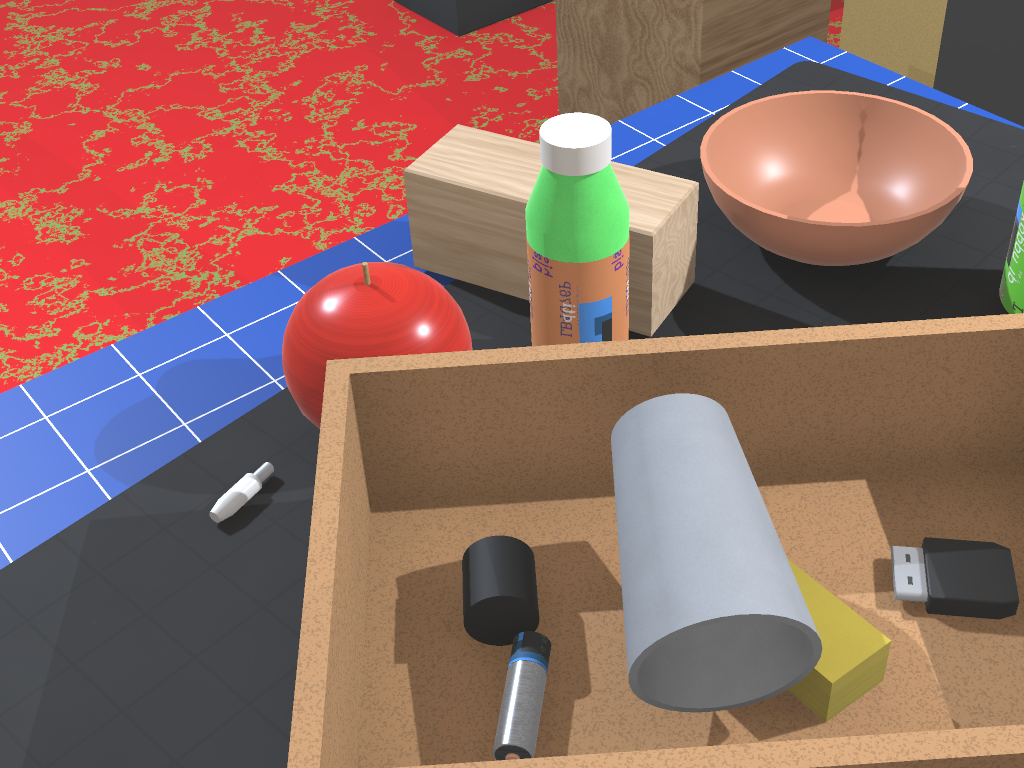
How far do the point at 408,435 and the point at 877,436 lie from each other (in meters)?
0.194

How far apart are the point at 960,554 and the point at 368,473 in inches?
9.36

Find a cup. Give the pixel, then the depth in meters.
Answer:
(702, 565), 0.437 meters

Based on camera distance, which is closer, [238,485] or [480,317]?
[238,485]

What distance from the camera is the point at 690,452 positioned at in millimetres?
472

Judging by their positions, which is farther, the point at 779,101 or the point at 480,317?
the point at 779,101

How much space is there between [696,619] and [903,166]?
1.272ft

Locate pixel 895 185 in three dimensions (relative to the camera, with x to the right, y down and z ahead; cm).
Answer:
(20.7, -10.7, 72.4)

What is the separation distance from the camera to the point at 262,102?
2.651 m

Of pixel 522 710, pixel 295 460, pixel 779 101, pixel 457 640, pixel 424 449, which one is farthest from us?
pixel 779 101

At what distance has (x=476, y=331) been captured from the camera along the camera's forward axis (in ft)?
2.179

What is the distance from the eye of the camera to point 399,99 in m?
2.633

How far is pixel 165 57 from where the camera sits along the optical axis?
9.282 ft

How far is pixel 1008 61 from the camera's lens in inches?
38.65

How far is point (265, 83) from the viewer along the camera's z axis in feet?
8.904

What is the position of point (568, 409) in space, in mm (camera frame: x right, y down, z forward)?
(23, 10, 541)

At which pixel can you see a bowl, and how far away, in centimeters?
(834, 174), 74.2 centimeters

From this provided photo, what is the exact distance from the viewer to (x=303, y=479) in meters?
0.588

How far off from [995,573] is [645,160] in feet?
1.166
